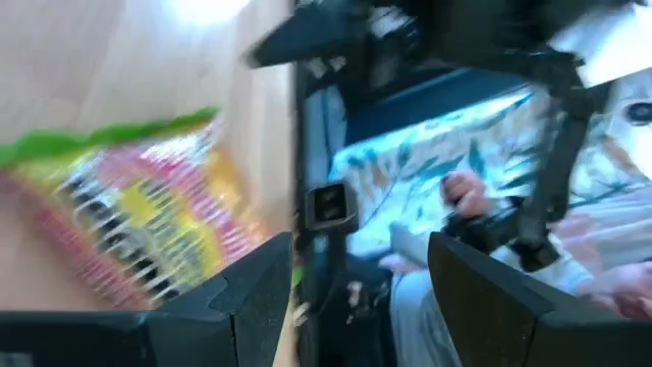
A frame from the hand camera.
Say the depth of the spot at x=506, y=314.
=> 66 mm
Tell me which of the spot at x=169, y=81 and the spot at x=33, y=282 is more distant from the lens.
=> the spot at x=169, y=81
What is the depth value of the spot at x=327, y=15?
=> 218 mm
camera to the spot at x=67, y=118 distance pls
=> 160 mm
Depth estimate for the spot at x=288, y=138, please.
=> 362 mm
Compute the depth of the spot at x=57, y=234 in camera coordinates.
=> 142 mm
